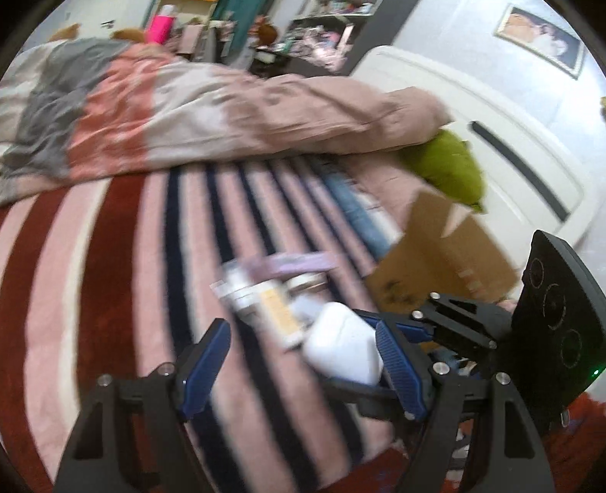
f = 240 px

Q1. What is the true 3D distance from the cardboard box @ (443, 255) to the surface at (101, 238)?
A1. 41.7 centimetres.

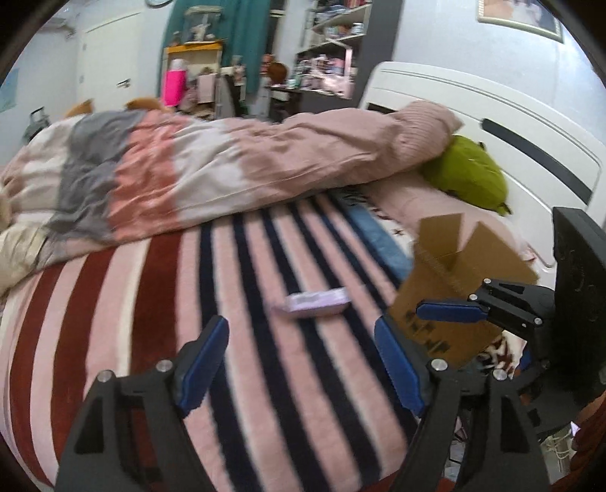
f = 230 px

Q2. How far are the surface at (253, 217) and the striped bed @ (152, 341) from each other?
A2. 35.2 centimetres.

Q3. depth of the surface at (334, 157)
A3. 51.9 centimetres.

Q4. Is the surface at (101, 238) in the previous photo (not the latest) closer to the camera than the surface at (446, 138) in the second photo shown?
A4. Yes.

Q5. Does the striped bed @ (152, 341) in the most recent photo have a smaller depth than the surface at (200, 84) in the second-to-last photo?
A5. Yes.

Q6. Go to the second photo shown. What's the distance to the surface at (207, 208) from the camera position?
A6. 44.9 centimetres.

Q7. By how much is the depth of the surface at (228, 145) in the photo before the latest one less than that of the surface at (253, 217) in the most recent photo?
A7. 11.6 centimetres.

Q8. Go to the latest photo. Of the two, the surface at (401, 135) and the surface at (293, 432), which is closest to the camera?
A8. The surface at (293, 432).

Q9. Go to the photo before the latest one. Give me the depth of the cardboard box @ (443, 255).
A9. 22.9 centimetres.

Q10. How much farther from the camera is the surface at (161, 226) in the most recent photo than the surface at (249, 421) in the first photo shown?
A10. 24.3 centimetres.

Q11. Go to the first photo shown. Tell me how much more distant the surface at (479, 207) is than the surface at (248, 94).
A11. 23.1 centimetres.

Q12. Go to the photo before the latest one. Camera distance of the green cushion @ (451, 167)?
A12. 62.4 centimetres.

